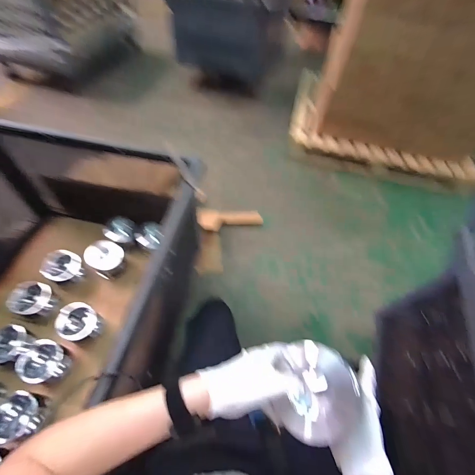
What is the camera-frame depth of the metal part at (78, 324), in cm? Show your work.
Edges: (54, 323), (103, 323)
Actual size parallel to the image plane: about 16.7 cm
Size in pixels = 103 - 54 = 49 px
Focal length: about 260 px
Depth = focal length * actual size / size in pixels = 260 * 16.7 / 49 = 88.6 cm
